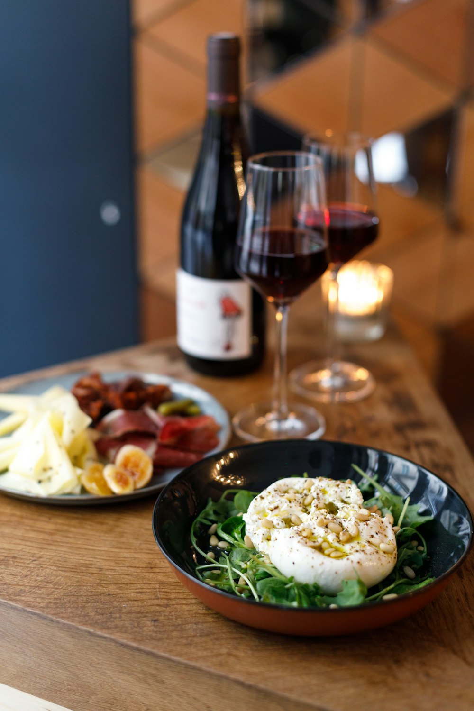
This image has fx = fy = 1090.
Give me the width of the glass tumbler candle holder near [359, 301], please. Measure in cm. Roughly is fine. Width-wise, the glass tumbler candle holder near [359, 301] comes in at 6 centimetres.
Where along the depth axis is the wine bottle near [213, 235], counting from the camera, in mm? Looking through the camera, the wine bottle near [213, 235] is about 934 millimetres away.
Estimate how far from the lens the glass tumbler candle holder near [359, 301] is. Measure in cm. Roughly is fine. From the viewpoint of this photo, the glass tumbler candle holder near [359, 301] is 106 centimetres away.
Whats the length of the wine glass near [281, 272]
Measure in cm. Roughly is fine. Judging from the image, the wine glass near [281, 272] is about 21 centimetres long.
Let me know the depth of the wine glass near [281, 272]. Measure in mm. Relative to the camera, the wine glass near [281, 272] sits at a depth of 802 millimetres.
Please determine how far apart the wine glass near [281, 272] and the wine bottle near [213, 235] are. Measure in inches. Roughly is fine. The distance of the wine glass near [281, 272] from the wine bottle near [213, 235] is about 6 inches.
